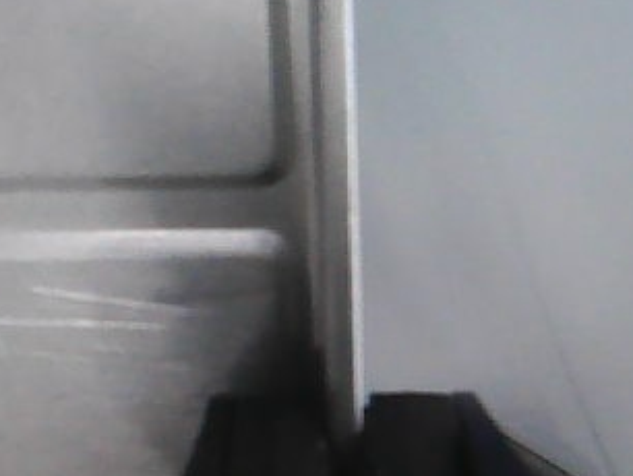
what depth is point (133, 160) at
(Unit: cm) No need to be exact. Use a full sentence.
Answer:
Along the camera's viewing axis, point (133, 160) is 11cm out.
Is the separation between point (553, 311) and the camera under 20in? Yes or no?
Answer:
no
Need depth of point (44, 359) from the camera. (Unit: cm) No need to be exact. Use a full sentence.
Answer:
Point (44, 359) has a depth from the camera of 12cm.
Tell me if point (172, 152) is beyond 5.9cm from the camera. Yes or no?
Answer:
yes
